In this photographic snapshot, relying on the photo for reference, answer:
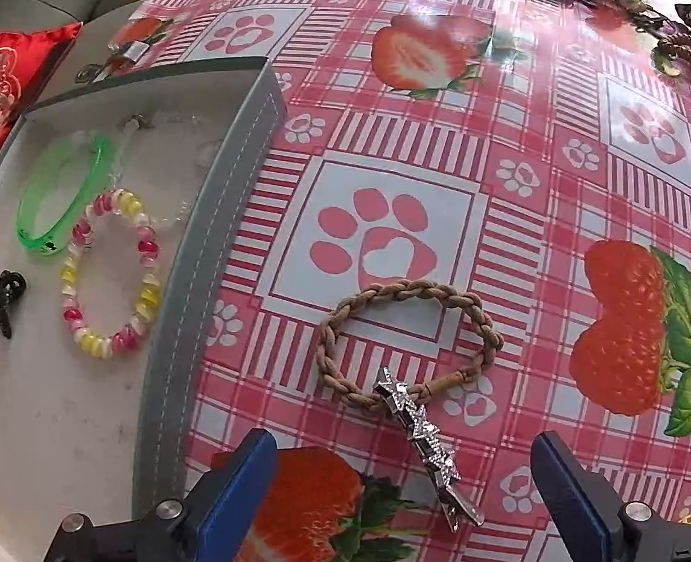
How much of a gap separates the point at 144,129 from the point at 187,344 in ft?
0.419

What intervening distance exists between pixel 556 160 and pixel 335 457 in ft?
0.515

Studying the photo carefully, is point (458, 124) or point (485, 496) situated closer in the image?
point (485, 496)

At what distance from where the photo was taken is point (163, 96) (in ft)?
0.529

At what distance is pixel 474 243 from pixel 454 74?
9.8 cm

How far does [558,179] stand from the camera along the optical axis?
5.59 inches

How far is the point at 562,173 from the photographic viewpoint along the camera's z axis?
0.143 metres

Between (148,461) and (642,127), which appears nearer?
(148,461)

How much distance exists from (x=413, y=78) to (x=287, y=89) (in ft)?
0.208

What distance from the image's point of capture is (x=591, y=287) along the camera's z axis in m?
0.126

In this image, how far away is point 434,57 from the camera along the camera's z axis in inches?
6.72

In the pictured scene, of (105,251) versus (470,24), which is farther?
(470,24)

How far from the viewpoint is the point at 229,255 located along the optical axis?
0.483ft

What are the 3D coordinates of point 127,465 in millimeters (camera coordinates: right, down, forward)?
(-96, 72, 124)

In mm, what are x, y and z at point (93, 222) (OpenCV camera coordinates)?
(-128, -33, 155)

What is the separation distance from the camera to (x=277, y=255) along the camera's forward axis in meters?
0.145

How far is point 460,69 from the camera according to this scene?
166mm

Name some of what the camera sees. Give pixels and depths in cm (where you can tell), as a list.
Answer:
- silver star hair clip (428, 446): 10.6 cm
- grey-rimmed white tray (198, 258): 12.4 cm
- tan braided bracelet (407, 343)
- green bangle (66, 192)
